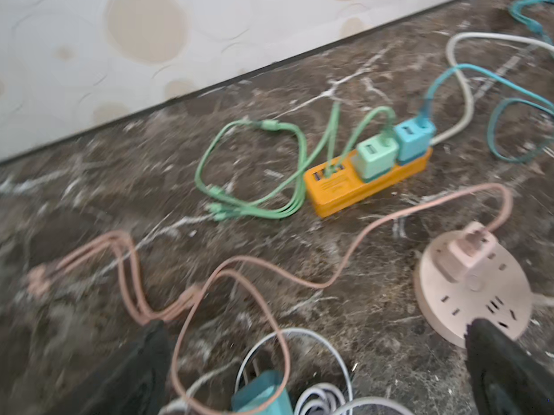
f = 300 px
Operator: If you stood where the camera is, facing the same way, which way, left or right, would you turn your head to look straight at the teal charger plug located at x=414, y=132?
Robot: right
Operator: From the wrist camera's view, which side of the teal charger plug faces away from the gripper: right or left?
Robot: right
